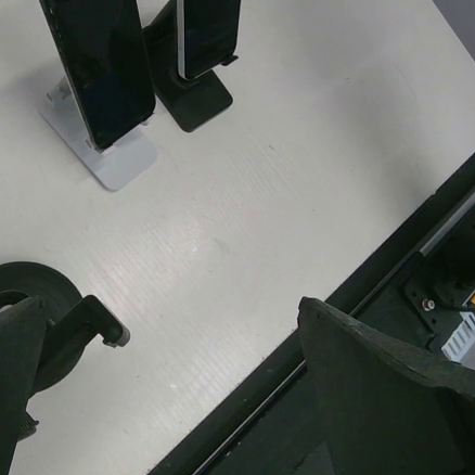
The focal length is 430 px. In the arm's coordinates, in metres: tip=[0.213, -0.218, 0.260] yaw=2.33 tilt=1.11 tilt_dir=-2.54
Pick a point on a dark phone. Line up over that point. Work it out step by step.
Dark phone: at (94, 26)
Spot straight below the gripper: (88, 330)
Error right in the image ~ -0.020 m
Error up in the image ~ 0.205 m
Image right, in the arm's axes = (cos(yaw), sin(yaw)) = (cos(2.33), sin(2.33)) = (-0.688, 0.725)
Image up, in the arm's axes = (-sin(yaw), cos(yaw)) = (-0.725, -0.688)
Move = error right * image right + error up * image up = -0.020 * (-0.688, 0.725) + 0.205 * (-0.725, -0.688) = (-0.135, -0.156) m
New position = tip + move = (0.213, -0.218) + (-0.135, -0.156) = (0.078, -0.374) m
Length of the move = sqrt((-0.135)**2 + (-0.156)**2) = 0.206 m
Lined up before moving (within 0.02 m)? 0.206 >= 0.02, so no
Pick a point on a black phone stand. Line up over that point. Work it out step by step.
Black phone stand: at (193, 102)
Spot straight below the gripper: (88, 330)
Error right in the image ~ 0.098 m
Error up in the image ~ 0.239 m
Image right, in the arm's axes = (cos(yaw), sin(yaw)) = (cos(2.33), sin(2.33)) = (-0.688, 0.725)
Image up, in the arm's axes = (-sin(yaw), cos(yaw)) = (-0.725, -0.688)
Move = error right * image right + error up * image up = 0.098 * (-0.688, 0.725) + 0.239 * (-0.725, -0.688) = (-0.241, -0.093) m
New position = tip + move = (0.213, -0.218) + (-0.241, -0.093) = (-0.028, -0.311) m
Length of the move = sqrt((-0.241)**2 + (-0.093)**2) = 0.258 m
Lined up before moving (within 0.02 m)? 0.258 >= 0.02, so no
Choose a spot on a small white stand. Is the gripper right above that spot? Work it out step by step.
Small white stand: at (116, 165)
Spot straight below the gripper: (88, 330)
Error right in the image ~ 0.019 m
Error up in the image ~ 0.158 m
Image right, in the arm's axes = (cos(yaw), sin(yaw)) = (cos(2.33), sin(2.33)) = (-0.688, 0.725)
Image up, in the arm's axes = (-sin(yaw), cos(yaw)) = (-0.725, -0.688)
Move = error right * image right + error up * image up = 0.019 * (-0.688, 0.725) + 0.158 * (-0.725, -0.688) = (-0.128, -0.095) m
New position = tip + move = (0.213, -0.218) + (-0.128, -0.095) = (0.085, -0.313) m
Length of the move = sqrt((-0.128)**2 + (-0.095)**2) = 0.159 m
Lined up (within 0.02 m)? 0.159 >= 0.02, so no
